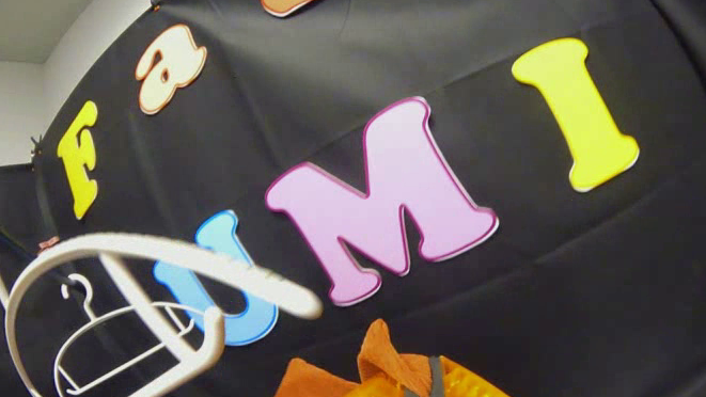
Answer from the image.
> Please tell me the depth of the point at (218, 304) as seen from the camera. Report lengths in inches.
About 25.6 inches.
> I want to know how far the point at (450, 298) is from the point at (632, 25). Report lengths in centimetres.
About 67.9 centimetres.
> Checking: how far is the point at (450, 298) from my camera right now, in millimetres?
About 509 millimetres.
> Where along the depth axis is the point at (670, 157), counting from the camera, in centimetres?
About 40.1 centimetres.
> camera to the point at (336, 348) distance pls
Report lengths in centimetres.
About 57.0 centimetres.
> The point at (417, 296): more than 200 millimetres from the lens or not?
Yep.
